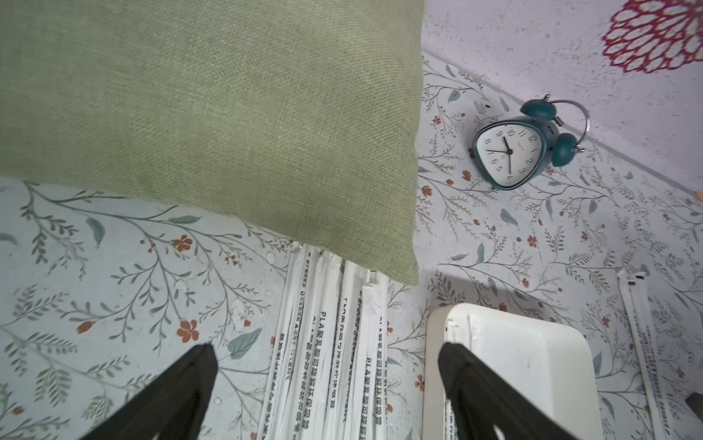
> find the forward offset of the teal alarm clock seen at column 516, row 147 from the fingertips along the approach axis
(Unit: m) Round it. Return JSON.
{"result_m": 0.25}
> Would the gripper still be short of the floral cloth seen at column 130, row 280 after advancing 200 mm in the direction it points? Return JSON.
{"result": false}
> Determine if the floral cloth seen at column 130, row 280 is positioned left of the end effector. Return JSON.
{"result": true}
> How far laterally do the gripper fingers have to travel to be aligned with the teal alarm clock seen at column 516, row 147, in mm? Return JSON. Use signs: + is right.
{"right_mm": 231}
